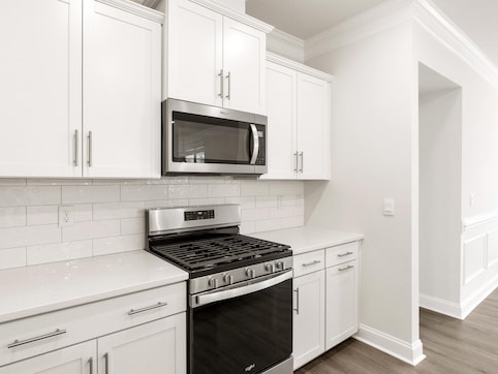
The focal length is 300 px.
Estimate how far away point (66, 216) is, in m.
1.800
